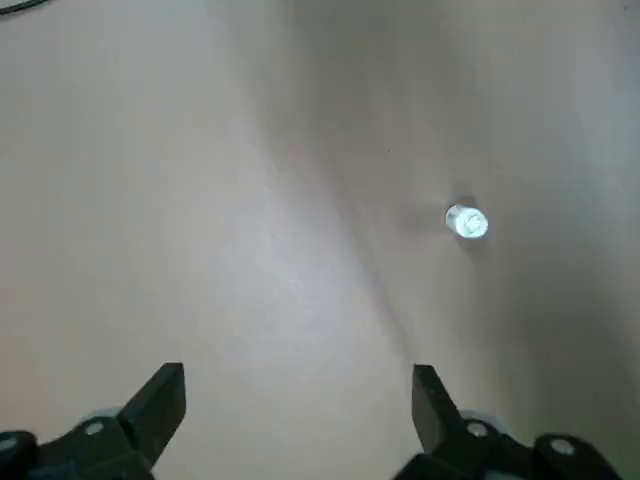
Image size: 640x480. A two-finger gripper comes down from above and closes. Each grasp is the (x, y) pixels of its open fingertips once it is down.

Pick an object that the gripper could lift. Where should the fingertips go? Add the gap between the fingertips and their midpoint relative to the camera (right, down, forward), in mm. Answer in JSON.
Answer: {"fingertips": [[451, 239], [474, 198]], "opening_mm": 54, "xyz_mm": [166, -31, 457]}

